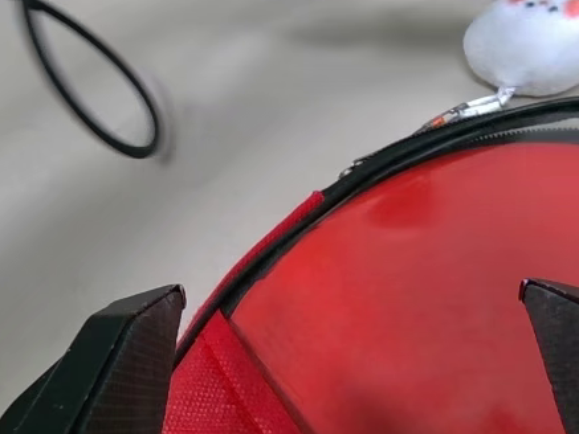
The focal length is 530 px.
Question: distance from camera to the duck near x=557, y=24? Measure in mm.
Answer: 202 mm or so.

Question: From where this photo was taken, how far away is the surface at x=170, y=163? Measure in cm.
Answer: Looks like 25.7 cm.

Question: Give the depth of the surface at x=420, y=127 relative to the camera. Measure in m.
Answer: The surface at x=420, y=127 sits about 0.226 m away.

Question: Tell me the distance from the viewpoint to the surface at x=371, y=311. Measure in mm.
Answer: 153 mm from the camera.

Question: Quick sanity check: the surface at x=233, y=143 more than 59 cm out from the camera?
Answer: No.

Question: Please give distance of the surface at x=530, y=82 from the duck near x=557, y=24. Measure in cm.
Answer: 2.3 cm or so.

